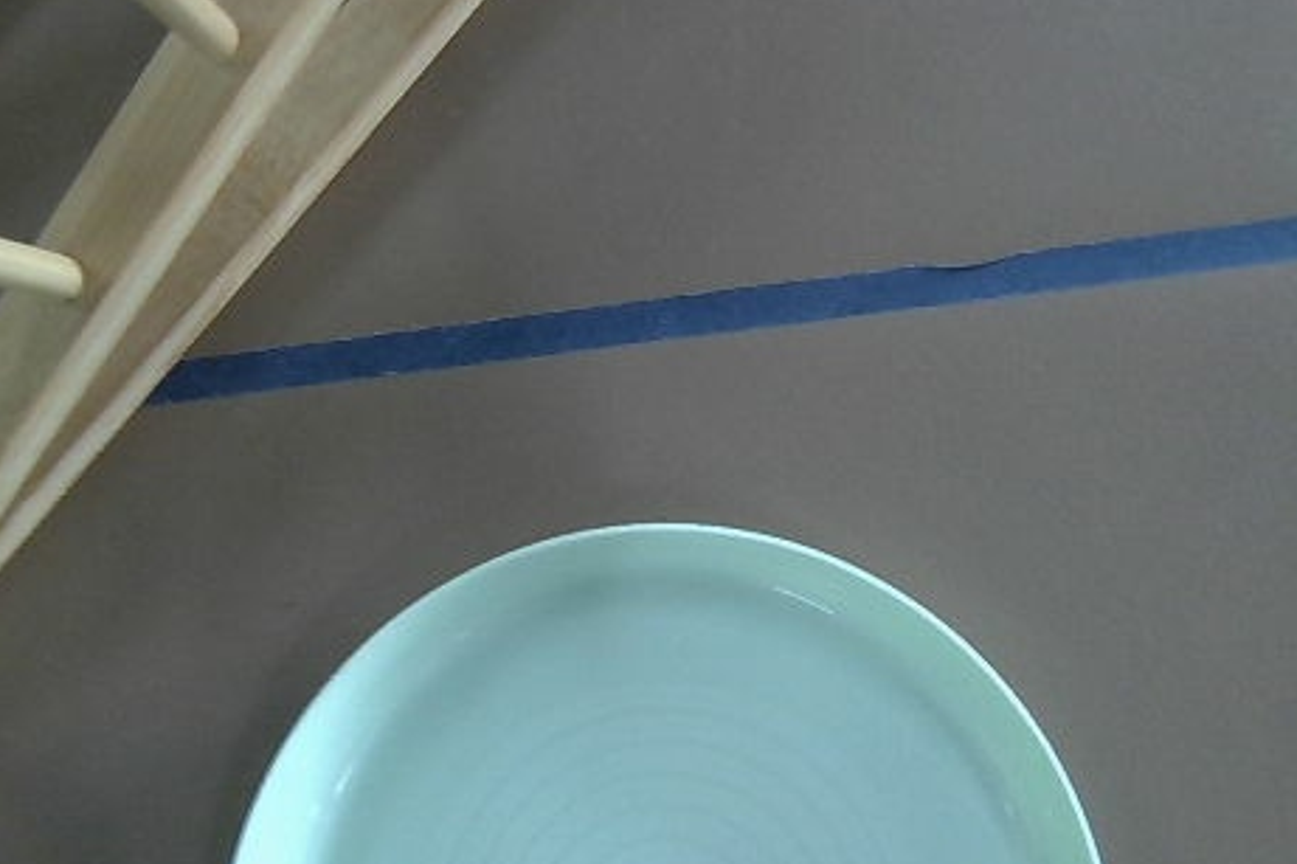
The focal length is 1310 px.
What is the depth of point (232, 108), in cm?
24.8
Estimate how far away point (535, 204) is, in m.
0.308
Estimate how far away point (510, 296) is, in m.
0.307
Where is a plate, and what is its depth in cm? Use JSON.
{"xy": [662, 806], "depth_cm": 29.0}
